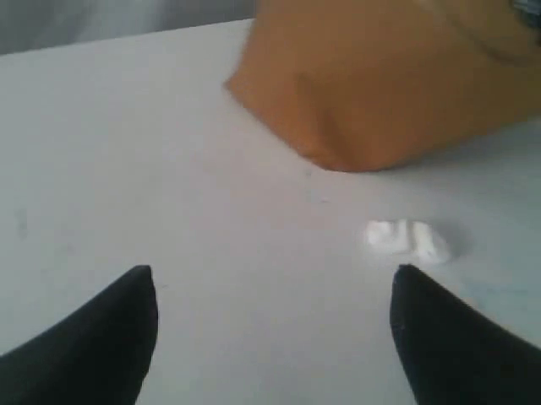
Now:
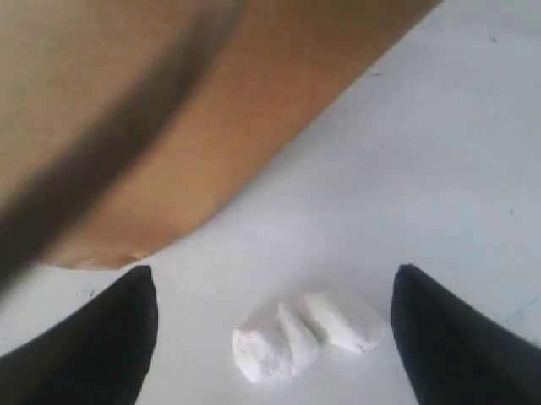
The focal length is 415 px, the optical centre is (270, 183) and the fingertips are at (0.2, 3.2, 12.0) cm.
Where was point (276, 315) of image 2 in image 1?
[397, 223]
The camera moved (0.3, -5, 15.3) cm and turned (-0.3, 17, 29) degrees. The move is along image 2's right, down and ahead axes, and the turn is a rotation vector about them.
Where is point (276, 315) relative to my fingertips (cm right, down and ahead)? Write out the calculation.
In image 1: (397, 223)
Lens distortion: small
Corrected for the turn = (397, 223) rotated by (0.3, -17, -29) degrees = (278, 185)
Shift in y = 185 - 315 = -130 px
Pixels from centre = 185 - 183 = 2 px
Depth = (focal length * move down - pixels from centre * move ahead) / shift = (415 * (-5) - 2 * 15.3) / (-130) = (-2075 - 30.6) / (-130) = -2105.6 / (-130) = 16.2 cm
Right of the camera = (x - centre x) * depth / focal length = (276 - 270) * 16.2 / 415 = 0.2 cm
Down from the camera = (y - centre y) * depth / focal length = (315 - 183) * 16.2 / 415 = 5.2 cm
From the fingertips = (right, down, depth) - fingertips = (0.2, 5.2, 16.2) - (0.2, 3.2, 12.0) = (0.0, 2.0, 4.2) cm
Is that point where the fingertips would close? no
